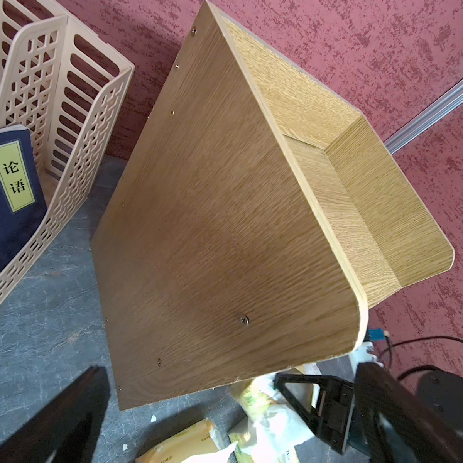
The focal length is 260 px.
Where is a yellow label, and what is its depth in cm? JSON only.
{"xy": [5, 153], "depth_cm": 30.4}
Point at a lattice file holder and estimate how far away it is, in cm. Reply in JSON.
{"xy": [38, 71], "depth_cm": 32.3}
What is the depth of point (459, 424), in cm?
22.4
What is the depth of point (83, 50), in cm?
33.1
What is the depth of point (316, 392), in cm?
34.0
